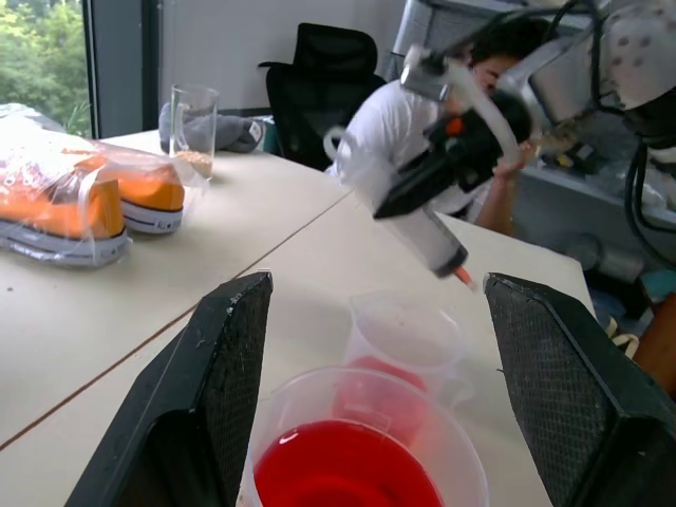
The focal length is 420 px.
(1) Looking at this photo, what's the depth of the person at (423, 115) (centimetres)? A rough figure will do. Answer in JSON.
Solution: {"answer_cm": 94}
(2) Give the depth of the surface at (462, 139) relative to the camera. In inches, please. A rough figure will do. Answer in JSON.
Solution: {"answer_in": 11}
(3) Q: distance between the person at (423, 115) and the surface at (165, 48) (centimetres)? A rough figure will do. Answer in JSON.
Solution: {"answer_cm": 63}
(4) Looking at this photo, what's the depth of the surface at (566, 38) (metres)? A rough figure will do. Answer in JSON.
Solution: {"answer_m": 0.29}
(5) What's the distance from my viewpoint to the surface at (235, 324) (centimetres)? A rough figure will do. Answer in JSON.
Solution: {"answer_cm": 7}
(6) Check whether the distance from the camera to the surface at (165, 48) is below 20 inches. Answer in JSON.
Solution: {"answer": false}
